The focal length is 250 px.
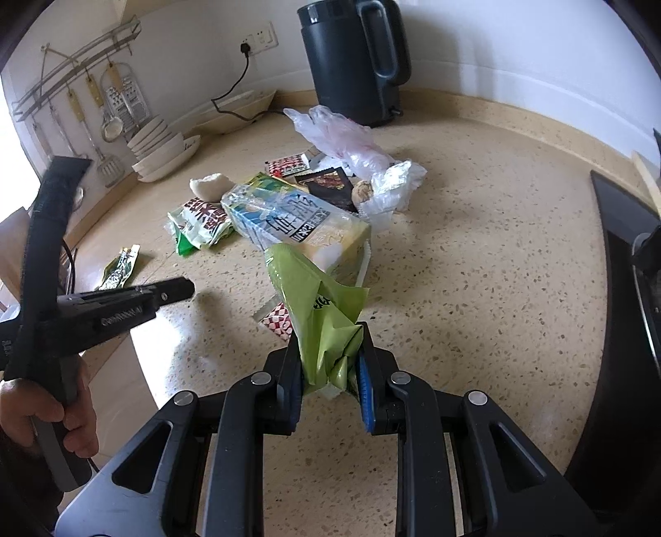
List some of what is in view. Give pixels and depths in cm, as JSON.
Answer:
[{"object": "packet", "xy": [120, 269], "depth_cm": 27.5}, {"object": "crumpled green plastic bag", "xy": [318, 306], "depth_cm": 10.1}]

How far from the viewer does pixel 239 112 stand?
528 mm

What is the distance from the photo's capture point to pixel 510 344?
13.1cm

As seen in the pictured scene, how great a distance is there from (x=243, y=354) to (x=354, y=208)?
0.522 feet

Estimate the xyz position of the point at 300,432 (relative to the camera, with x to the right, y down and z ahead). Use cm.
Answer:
(-1.7, 9.8, 12.9)

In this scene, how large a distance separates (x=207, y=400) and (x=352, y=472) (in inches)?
3.78

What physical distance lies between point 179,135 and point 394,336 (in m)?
0.637

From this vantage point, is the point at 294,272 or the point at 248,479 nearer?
the point at 248,479

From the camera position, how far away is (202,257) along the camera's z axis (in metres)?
0.252

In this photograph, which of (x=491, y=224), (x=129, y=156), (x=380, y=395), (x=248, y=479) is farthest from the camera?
(x=129, y=156)

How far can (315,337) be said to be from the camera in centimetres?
9.5

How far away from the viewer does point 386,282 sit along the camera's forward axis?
0.185m

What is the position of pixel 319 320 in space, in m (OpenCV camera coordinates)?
(-0.003, 0.020, 0.098)

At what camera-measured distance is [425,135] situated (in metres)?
0.327

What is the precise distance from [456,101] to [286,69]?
1.494 feet

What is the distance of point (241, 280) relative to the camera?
217 millimetres

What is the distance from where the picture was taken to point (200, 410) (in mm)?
65
